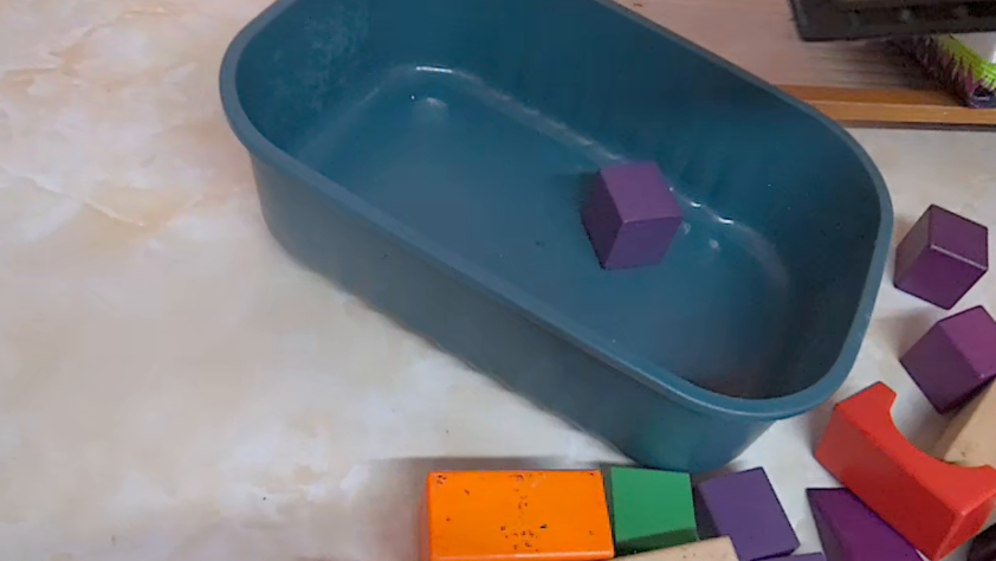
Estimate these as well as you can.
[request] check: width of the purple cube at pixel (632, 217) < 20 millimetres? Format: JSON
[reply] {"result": false}
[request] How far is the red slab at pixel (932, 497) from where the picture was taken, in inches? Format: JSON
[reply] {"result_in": 11.0}
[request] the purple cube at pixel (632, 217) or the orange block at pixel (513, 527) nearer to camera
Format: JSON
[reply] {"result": "orange block"}
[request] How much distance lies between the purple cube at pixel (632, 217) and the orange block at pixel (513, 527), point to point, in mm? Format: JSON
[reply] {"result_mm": 140}
